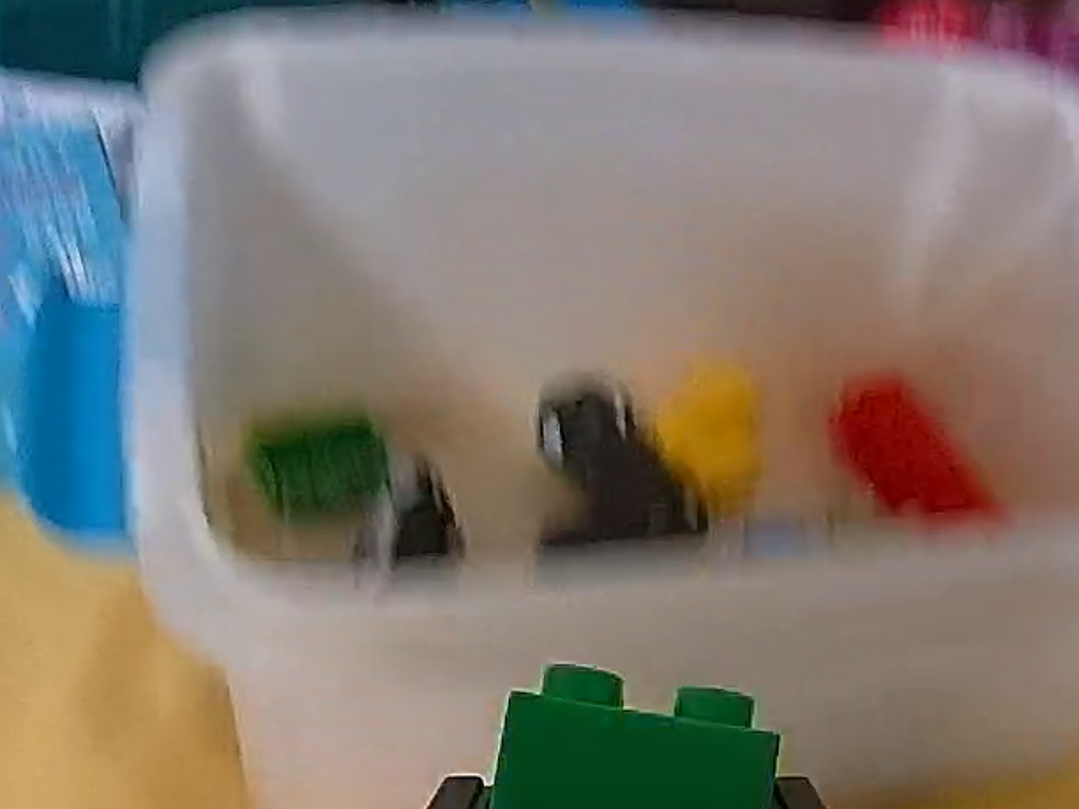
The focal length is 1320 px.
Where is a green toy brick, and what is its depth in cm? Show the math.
Location: (631, 792)
Edge pixels: (497, 760), (774, 807)
Size in pixels = √((774 - 497)² + (807 - 760)²) = 281 px
Physical size ≈ 2.9 cm
Distance from the camera = focal length × physical size / size in pixels = 1320 × 2.9 / 281 = 13.6 cm
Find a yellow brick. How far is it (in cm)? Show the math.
Location: (710, 423)
Edge pixels: (677, 386), (758, 477)
Size in pixels = √((758 - 677)² + (477 - 386)²) = 122 px
Physical size ≈ 3.8 cm
Distance from the camera = focal length × physical size / size in pixels = 1320 × 3.8 / 122 = 41.1 cm
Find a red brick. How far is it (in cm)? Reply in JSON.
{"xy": [913, 444], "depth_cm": 42.2}
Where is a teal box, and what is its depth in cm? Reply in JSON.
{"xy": [62, 2], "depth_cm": 41.3}
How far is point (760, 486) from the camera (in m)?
0.42
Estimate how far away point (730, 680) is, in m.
0.26
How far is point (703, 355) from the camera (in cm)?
41.7
